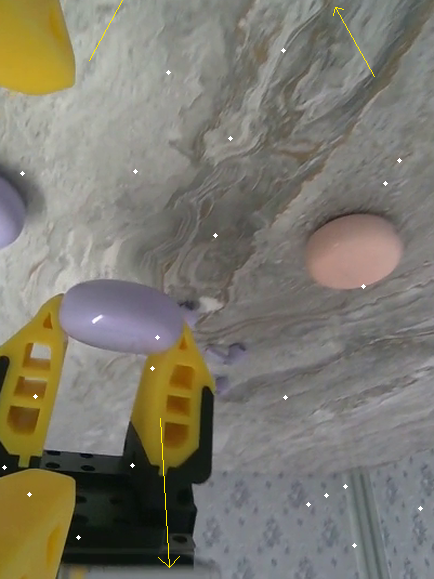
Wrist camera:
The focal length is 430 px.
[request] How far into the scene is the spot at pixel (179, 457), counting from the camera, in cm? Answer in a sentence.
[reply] In this image, the depth of the spot at pixel (179, 457) is roughly 17 centimeters.
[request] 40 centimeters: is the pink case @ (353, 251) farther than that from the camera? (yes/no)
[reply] No.
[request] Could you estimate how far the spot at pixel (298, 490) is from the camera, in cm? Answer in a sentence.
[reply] The spot at pixel (298, 490) appears at a camera distance of 87 centimeters.
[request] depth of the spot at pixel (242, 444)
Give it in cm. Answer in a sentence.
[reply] The distance between the lens and the spot at pixel (242, 444) is 62 centimeters.
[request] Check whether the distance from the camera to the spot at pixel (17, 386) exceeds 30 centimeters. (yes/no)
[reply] No.
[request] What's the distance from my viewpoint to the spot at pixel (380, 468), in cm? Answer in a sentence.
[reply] The distance between the lens and the spot at pixel (380, 468) is 83 centimeters.
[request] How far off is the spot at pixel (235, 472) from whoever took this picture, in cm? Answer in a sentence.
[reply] Measured from the camera, the spot at pixel (235, 472) is 86 centimeters away.
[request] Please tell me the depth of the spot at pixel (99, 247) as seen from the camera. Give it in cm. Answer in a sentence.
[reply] From where the picture was taken, the spot at pixel (99, 247) is about 24 centimeters away.
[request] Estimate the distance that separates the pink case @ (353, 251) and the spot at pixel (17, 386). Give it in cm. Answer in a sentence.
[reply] Between the pink case @ (353, 251) and the spot at pixel (17, 386), the distance is 16 centimeters.
